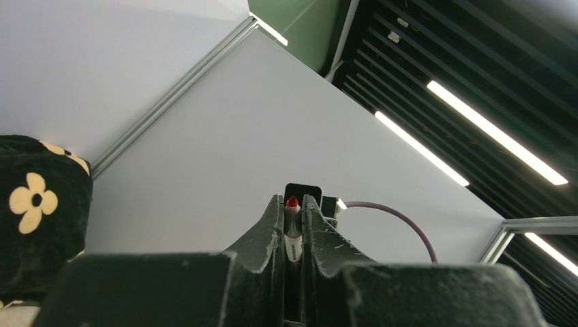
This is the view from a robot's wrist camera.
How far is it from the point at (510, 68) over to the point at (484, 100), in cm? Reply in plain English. I'd say 34.2 cm.
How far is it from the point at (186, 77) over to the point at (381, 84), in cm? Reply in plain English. I'd say 225.6 cm.
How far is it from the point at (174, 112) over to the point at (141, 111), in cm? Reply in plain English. I'd say 9.2 cm.
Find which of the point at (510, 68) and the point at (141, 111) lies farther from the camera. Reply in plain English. The point at (510, 68), by depth.
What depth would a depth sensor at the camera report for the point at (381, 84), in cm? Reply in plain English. Approximately 279.1 cm.
